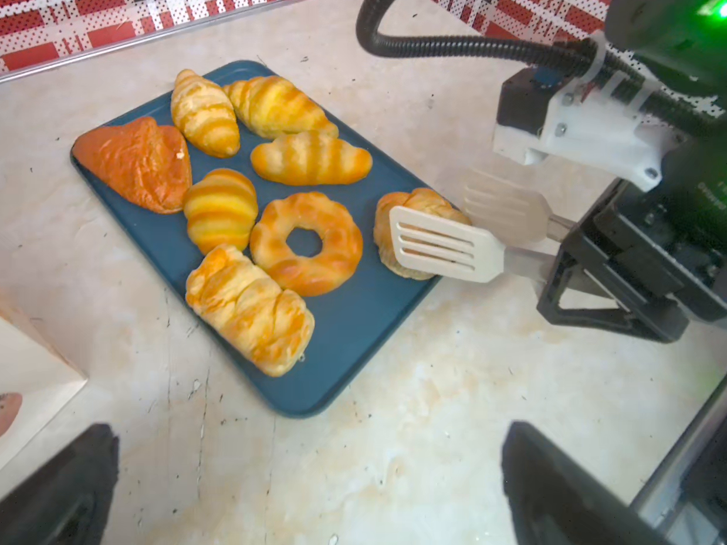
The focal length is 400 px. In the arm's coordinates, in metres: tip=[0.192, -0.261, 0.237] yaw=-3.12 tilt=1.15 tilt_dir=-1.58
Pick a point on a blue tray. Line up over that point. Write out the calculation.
Blue tray: at (360, 312)
Spot straight below the gripper: (285, 525)
Offset right in the picture ≈ 0.064 m
Offset up in the picture ≈ 0.145 m
Picture right, in the arm's axes = (cos(yaw), sin(yaw)) = (cos(-3.12), sin(-3.12)) = (-1.000, -0.022)
Picture up, in the arm's axes = (-sin(yaw), cos(yaw)) = (0.022, -1.000)
Move = offset right · picture right + offset up · picture up = 0.064 · (-1.000, -0.022) + 0.145 · (0.022, -1.000) = (-0.061, -0.146) m
New position = tip + move = (0.192, -0.261) + (-0.061, -0.146) = (0.131, -0.407) m
Length of the move = √((-0.061)² + (-0.146)²) = 0.158 m
Lined up before moving (within 0.02 m)? 0.158 ≥ 0.02, so no
